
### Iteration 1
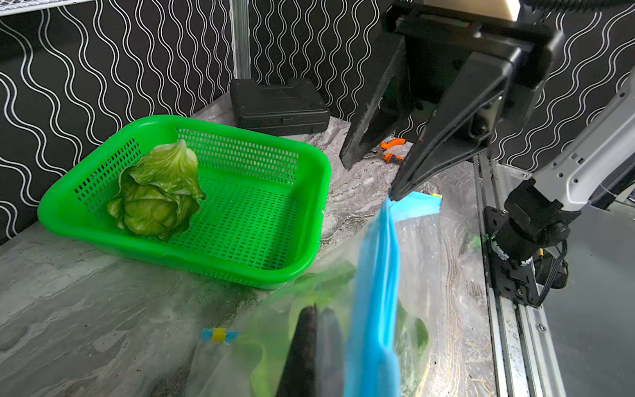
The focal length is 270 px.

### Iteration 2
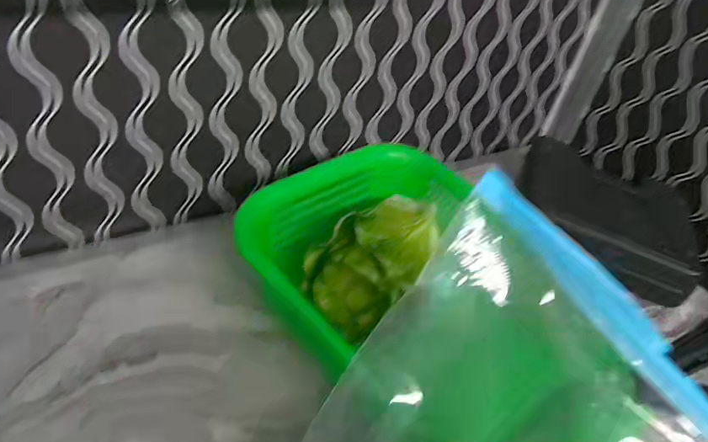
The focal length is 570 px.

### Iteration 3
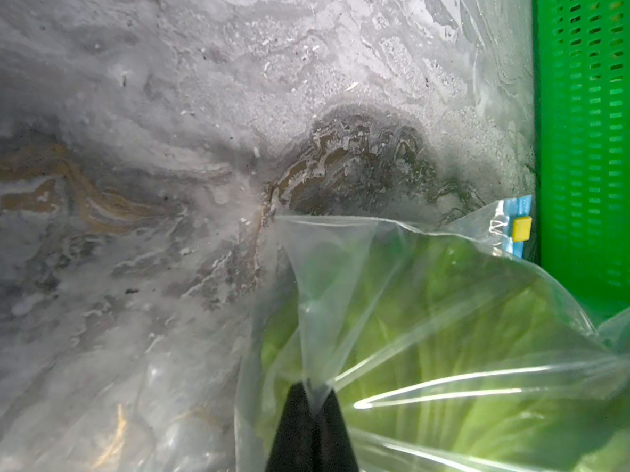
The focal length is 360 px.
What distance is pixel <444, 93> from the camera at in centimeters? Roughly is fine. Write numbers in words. twenty-one centimetres
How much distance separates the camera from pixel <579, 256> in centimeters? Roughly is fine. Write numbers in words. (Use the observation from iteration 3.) twenty-seven centimetres
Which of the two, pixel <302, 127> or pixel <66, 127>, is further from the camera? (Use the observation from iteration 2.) pixel <302, 127>
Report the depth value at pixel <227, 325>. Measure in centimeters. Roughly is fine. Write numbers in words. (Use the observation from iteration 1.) thirty-nine centimetres
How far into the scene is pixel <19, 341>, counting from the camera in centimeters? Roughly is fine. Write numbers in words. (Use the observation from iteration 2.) fifty centimetres
